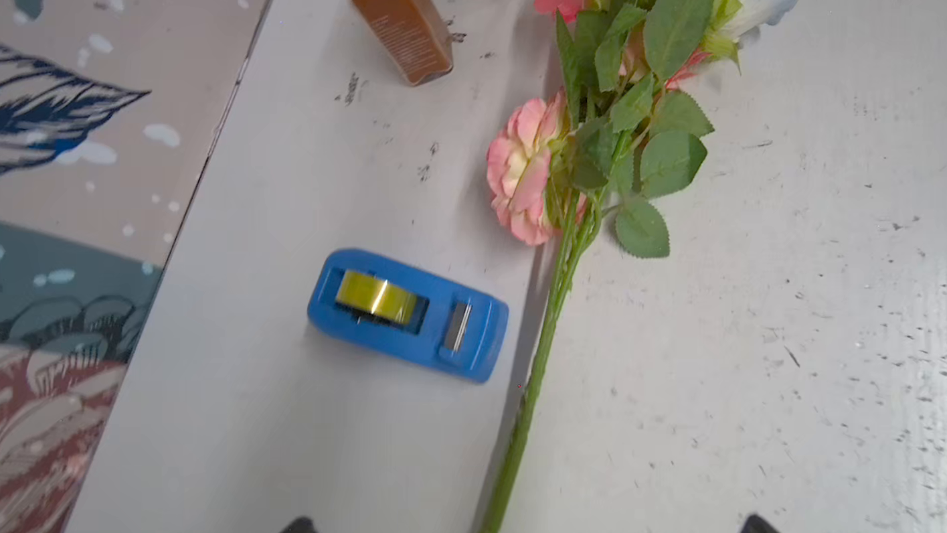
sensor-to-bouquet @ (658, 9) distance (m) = 0.244
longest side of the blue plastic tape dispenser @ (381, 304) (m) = 0.122
